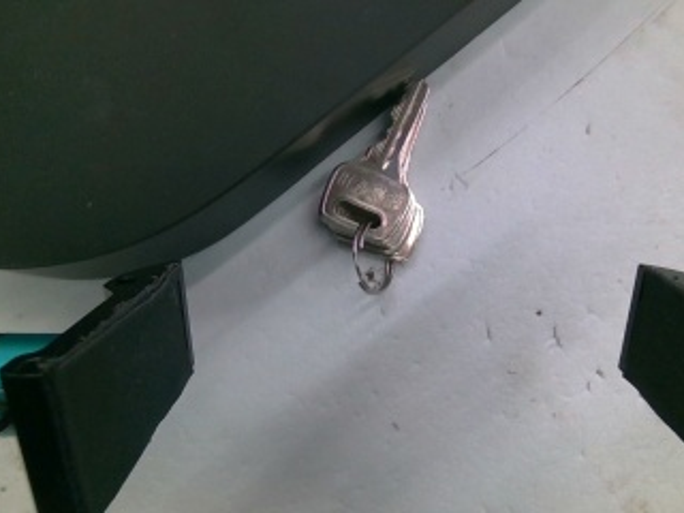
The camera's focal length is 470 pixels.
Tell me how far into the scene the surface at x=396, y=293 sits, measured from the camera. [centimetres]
13.9 centimetres, roughly.
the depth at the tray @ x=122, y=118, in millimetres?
I'd estimate 145 millimetres.
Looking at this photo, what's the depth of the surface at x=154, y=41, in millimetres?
The camera is 149 millimetres from the surface at x=154, y=41.
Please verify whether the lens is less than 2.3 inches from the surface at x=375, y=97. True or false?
false
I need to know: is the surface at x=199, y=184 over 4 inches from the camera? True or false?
true
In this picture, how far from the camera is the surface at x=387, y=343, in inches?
Close to 5.4 inches.
